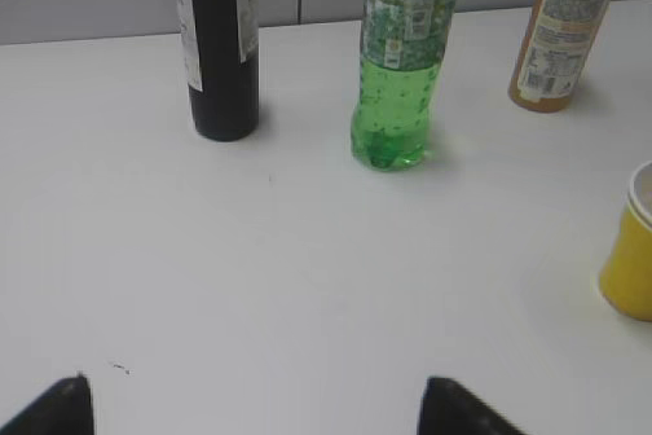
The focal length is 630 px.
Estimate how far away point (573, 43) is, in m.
0.48
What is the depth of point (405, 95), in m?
0.44
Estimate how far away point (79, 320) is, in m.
0.40
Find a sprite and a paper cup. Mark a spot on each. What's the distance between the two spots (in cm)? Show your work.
Sprite: at (393, 69), depth: about 42.6 cm
Paper cup: at (633, 259), depth: about 36.1 cm
Offset across the image: about 17.4 cm
Depth offset = 42.6 - 36.1 = 6.5 cm
Distance = sqrt(offset across the image^2 + depth offset^2) = sqrt(17.4^2 + 6.5^2) = 18.6 cm
